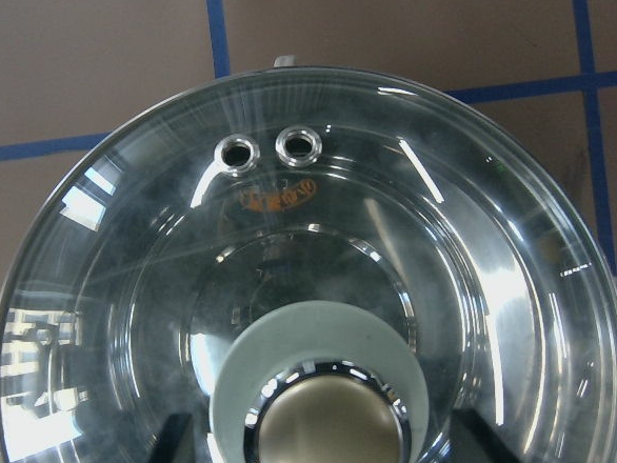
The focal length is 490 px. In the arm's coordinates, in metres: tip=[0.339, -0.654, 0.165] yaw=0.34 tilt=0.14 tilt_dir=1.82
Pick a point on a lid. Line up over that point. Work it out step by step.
Lid: pixel (152, 209)
Spot straight below the gripper: (319, 426)
Gap right in the picture ~ -0.065 m
Gap up in the picture ~ 0.078 m
Picture right, in the arm's axes = (cos(yaw), sin(yaw)) = (cos(0.34), sin(0.34)) = (0.943, 0.333)
Picture up, in the arm's axes = (-sin(yaw), cos(yaw)) = (-0.333, 0.943)
Move = gap right * picture right + gap up * picture up = -0.065 * (0.943, 0.333) + 0.078 * (-0.333, 0.943) = (-0.087, 0.052) m
New position = tip + move = (0.339, -0.654) + (-0.087, 0.052) = (0.252, -0.602) m
Length of the move = sqrt((-0.087)**2 + 0.052**2) = 0.101 m
Lined up before moving (within 0.02 m)? 0.101 >= 0.02, so no
